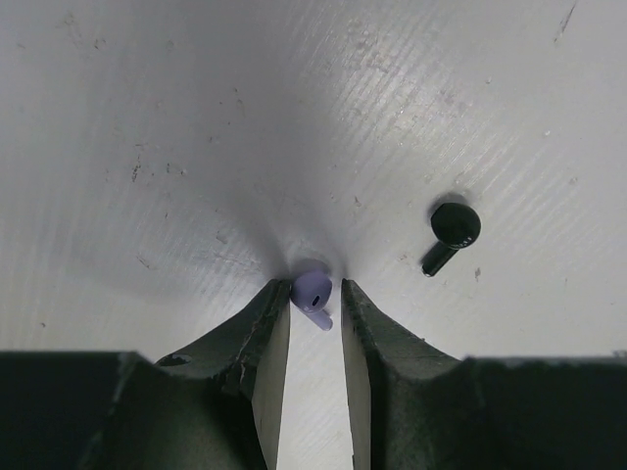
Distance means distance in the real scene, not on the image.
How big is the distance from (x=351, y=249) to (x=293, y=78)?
6.4cm

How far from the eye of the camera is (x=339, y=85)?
0.350 feet

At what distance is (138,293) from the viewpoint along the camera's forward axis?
0.475 ft

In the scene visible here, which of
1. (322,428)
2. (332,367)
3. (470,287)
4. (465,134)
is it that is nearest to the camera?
(465,134)

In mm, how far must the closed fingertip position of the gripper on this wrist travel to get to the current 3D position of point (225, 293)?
34

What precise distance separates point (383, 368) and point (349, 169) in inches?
2.93

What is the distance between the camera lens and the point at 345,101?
110 mm

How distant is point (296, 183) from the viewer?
4.88 inches

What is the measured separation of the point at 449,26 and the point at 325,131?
43 millimetres

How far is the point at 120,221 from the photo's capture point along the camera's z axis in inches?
4.93

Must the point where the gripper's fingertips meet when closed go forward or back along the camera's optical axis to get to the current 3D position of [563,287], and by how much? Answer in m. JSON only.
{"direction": "forward", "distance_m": 0.021}

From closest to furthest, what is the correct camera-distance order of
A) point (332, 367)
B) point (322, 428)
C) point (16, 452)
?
point (16, 452) < point (332, 367) < point (322, 428)

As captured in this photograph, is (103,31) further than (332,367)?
No

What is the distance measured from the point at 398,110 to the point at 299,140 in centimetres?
3.0

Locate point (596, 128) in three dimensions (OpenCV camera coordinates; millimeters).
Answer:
(92, -36, 124)

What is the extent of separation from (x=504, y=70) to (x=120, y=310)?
156 mm

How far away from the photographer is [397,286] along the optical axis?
0.16m

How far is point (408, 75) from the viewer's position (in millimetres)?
107

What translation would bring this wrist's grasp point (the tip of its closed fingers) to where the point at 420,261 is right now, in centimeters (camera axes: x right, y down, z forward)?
(4.2, -0.9, 0.1)

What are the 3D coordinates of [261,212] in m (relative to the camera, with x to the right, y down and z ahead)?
(-0.018, -0.009, 0.129)

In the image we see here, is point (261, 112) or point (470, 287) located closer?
point (261, 112)

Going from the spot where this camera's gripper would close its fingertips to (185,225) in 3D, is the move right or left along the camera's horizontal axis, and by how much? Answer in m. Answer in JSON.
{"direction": "left", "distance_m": 0.043}

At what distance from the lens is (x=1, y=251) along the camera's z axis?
12.7 cm

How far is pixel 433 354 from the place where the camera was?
2.99 inches

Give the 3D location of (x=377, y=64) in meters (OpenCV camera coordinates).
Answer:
(0.017, -0.048, 0.104)

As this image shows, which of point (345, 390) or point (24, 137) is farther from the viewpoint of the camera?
point (345, 390)

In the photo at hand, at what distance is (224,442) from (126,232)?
91 millimetres
